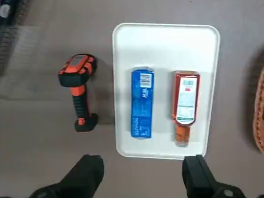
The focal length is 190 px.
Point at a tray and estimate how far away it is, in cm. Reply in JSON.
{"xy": [166, 37], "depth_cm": 47.4}
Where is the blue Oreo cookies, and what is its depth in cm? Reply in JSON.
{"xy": [142, 103], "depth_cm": 46.9}
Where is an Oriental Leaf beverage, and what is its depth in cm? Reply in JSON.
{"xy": [184, 103], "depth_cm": 45.9}
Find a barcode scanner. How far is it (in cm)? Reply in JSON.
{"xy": [79, 93], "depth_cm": 45.3}
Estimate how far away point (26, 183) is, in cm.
63.5
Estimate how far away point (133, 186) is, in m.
0.614
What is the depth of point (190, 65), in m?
0.491
